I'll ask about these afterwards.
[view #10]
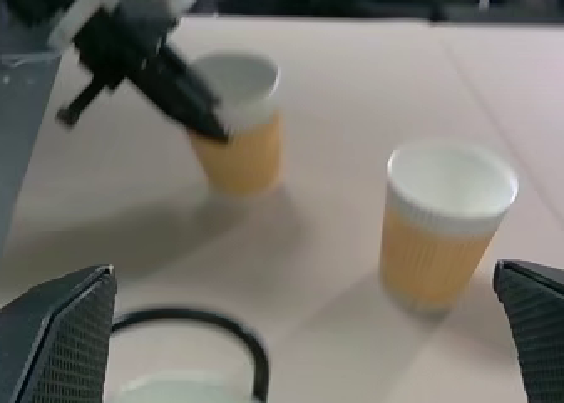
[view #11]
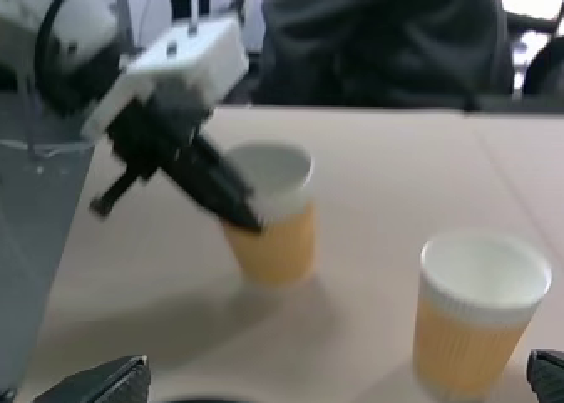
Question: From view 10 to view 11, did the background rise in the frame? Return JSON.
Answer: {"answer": "no"}

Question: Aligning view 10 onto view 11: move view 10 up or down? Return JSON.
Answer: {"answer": "down"}

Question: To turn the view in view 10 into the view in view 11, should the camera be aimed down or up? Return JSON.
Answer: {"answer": "up"}

